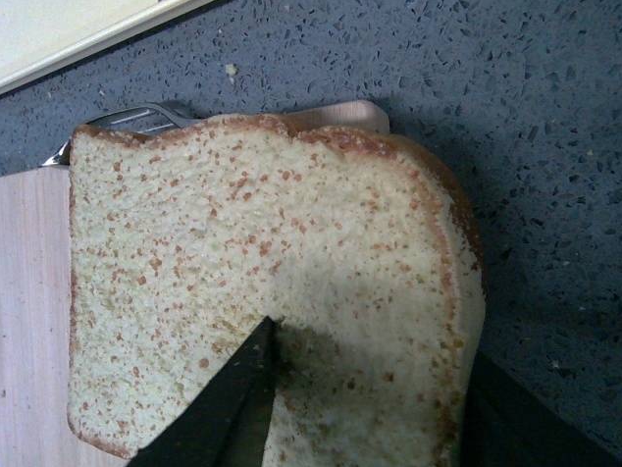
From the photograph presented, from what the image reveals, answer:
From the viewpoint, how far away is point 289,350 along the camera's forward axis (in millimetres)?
93

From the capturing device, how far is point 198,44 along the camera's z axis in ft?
0.491

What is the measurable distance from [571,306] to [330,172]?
0.218ft

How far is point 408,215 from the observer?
0.248 feet

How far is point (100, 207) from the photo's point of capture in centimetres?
12.9

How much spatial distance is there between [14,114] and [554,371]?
0.287m

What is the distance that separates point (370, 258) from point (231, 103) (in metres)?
0.091

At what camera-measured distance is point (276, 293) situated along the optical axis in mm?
95

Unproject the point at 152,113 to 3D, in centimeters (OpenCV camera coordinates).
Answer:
(-6.5, -4.9, 15.9)

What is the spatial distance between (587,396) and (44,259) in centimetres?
21.3

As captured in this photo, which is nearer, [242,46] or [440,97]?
[440,97]

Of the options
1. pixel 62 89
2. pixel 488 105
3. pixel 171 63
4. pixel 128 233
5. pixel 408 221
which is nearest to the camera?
pixel 408 221

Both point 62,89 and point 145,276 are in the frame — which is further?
point 62,89

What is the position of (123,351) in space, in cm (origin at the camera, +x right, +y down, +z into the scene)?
(-6.1, 3.8, 12.6)

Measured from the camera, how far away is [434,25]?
0.105m

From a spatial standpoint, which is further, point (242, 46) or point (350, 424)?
point (242, 46)

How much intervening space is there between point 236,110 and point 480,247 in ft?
0.323

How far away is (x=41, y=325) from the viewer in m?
0.186

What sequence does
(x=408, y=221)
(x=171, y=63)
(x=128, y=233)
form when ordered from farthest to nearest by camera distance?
(x=171, y=63) → (x=128, y=233) → (x=408, y=221)

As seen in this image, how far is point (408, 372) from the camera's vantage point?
77 millimetres

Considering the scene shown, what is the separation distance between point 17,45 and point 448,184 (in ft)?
0.821

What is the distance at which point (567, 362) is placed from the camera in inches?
3.68

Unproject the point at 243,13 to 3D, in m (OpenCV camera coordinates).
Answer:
(-0.024, -0.078, 0.138)
